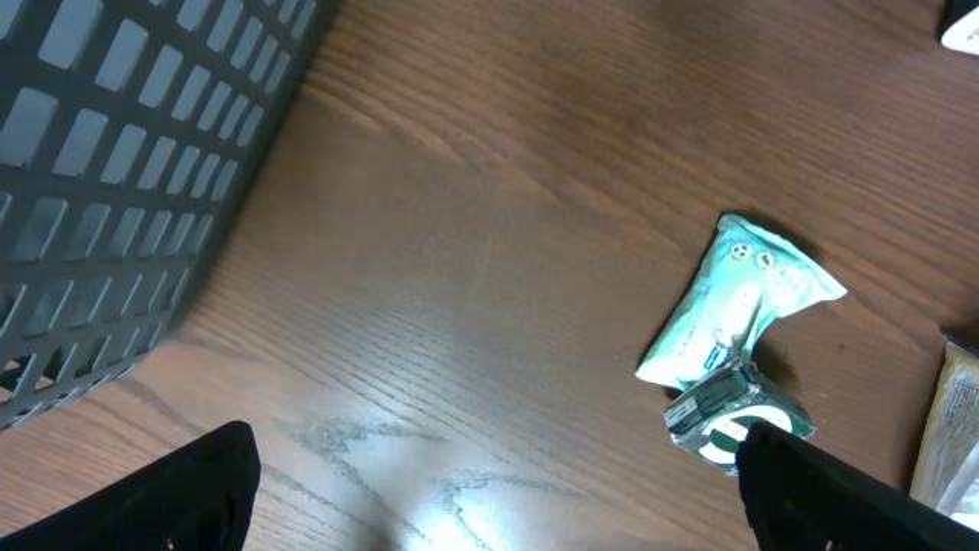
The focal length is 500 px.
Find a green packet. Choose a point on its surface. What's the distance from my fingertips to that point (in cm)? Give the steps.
Where the fingertips would meet: at (487, 452), depth ≈ 9.5 cm
Green packet: at (736, 398), depth ≈ 28.9 cm
Ahead = object depth − fingertip depth = 28.9 − 9.5 = 19.4 cm
Right of the fingertips ≈ 14.4 cm
Down from the fingertips ≈ 3.7 cm
Total distance = √(ahead² + right² + down²) = √(19.4² + 14.4² + 3.7²) = 24.4 cm
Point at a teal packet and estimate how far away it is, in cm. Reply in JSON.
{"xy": [759, 282], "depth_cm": 31.0}
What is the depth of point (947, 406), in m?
0.328
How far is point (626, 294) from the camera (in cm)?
34.0
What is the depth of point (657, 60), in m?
0.335
